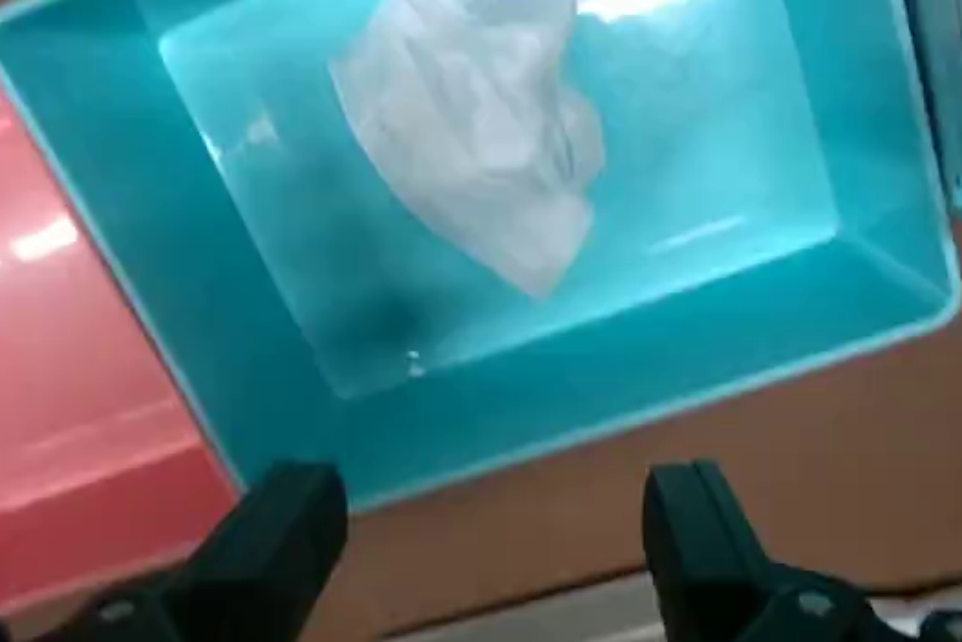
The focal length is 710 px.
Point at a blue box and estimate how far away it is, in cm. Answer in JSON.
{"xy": [683, 359], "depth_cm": 32.7}
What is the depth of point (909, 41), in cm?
25.1
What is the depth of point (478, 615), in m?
0.46
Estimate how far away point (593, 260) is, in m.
0.38
